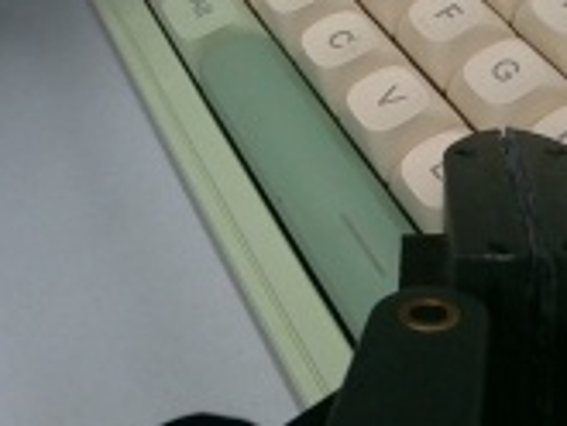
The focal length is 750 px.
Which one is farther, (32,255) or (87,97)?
(87,97)

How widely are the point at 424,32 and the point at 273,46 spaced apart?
1.27 inches

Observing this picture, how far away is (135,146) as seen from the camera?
0.188m

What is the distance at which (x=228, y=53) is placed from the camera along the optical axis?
15.3 cm

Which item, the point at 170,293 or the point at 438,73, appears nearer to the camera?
the point at 438,73

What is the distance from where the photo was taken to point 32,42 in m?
0.222

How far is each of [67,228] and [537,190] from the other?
0.423ft

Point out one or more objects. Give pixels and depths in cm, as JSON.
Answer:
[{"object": "spacebar", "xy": [286, 152], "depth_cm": 13.5}]

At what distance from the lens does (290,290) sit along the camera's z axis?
4.97 inches

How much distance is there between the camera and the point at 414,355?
63 mm

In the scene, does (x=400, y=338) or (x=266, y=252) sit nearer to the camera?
(x=400, y=338)

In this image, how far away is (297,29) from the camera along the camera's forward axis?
0.486 ft

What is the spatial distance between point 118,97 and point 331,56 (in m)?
0.076

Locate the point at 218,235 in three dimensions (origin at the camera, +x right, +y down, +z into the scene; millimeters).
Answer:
(-11, 4, 142)

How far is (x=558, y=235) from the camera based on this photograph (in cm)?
6.9

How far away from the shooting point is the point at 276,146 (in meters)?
0.137

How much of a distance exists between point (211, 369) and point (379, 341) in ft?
0.294

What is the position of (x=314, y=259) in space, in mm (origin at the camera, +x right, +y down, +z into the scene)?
(5, 7, 124)
